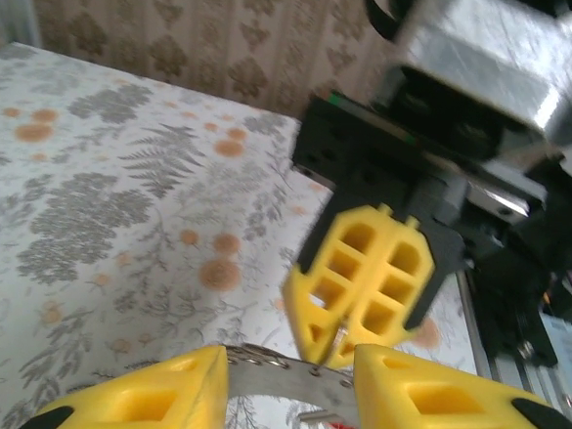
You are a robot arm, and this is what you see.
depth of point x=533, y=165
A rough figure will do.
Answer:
Somewhere near 36cm.
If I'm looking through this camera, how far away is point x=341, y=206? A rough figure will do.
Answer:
About 14cm.
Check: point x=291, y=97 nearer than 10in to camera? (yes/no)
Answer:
no
